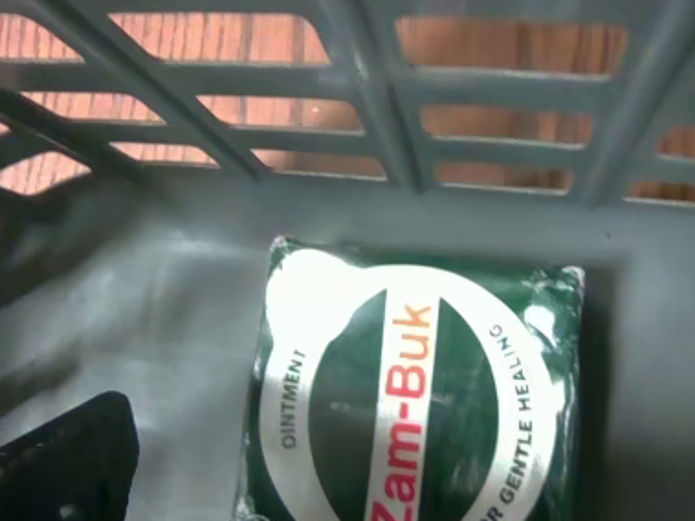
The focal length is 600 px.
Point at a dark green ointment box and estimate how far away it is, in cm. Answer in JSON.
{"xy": [409, 421], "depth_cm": 11.0}
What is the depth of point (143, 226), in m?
0.144
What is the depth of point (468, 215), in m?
0.132
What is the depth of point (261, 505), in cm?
11.2
